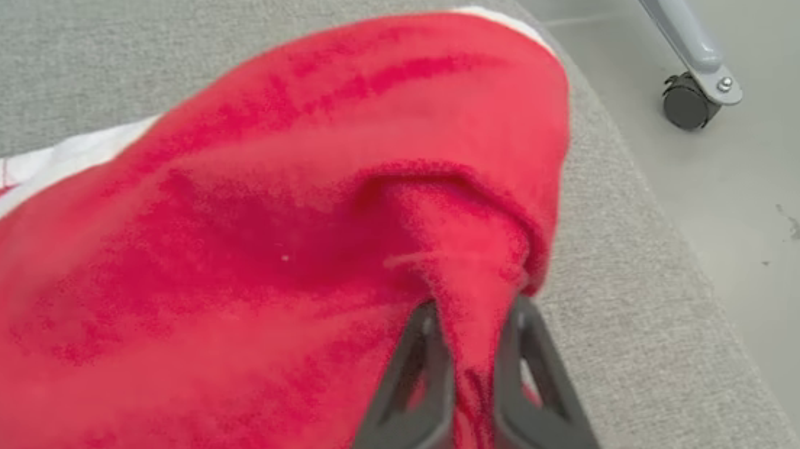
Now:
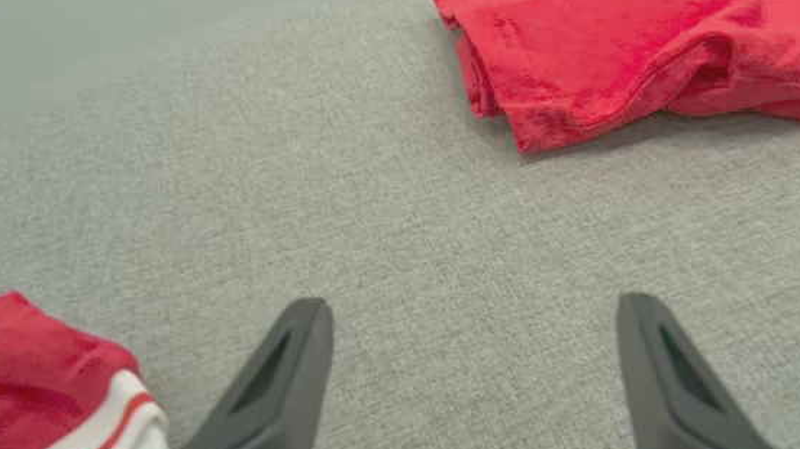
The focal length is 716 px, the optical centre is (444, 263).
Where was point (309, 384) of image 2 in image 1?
moved
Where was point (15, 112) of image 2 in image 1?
out of view
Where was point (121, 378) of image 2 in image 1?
out of view
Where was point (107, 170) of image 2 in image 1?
out of view
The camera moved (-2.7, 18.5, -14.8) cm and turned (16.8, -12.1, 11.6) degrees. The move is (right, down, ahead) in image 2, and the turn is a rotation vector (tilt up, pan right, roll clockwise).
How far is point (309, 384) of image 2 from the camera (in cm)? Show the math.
In image 1: it moved, so can't triangulate
Estimated depth ≈ 9.4 cm
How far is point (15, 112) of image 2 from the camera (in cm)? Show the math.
In image 1: out of view, so can't triangulate
Estimated depth ≈ 35.6 cm
